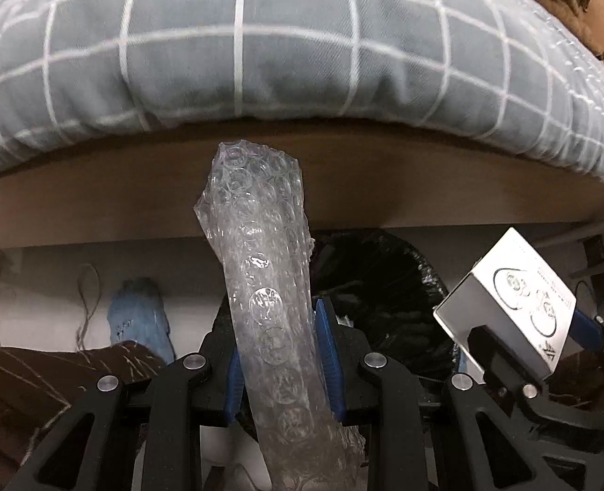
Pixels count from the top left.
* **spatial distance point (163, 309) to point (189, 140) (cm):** 43
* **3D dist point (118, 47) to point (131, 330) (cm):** 47
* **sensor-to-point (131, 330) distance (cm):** 42
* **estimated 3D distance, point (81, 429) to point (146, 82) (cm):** 12
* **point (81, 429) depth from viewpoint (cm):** 4
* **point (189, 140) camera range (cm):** 15
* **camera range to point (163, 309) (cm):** 49
